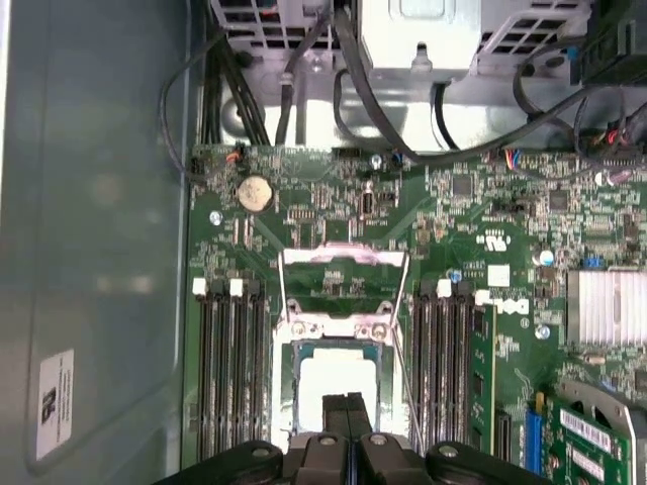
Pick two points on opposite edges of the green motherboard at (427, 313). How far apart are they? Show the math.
True size ≈ 26.0 cm
Edge pixels: (186, 307), (637, 319)
Size in pixels = √((637 − 186)² + (319 − 307)²) = 451 px
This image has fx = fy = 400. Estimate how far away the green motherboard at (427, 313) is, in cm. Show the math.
Distance = focal length × true size ÷ size in pixels = 400 × 26.0 ÷ 451 = 23.1 cm
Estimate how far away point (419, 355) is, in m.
0.232
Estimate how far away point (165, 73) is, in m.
0.205
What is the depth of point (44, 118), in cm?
11.7
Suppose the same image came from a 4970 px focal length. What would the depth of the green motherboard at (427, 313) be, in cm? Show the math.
Distance = focal length × true size ÷ size in pixels = 4970 × 26.0 ÷ 451 = 286.5 cm
